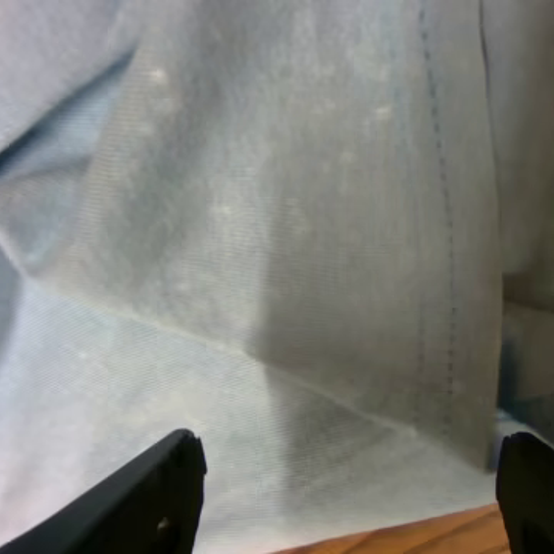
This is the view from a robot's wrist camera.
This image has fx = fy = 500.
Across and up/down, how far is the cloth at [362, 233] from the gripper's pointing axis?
right by 0.003 m and up by 0.036 m
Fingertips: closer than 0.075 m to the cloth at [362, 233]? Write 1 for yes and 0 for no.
1
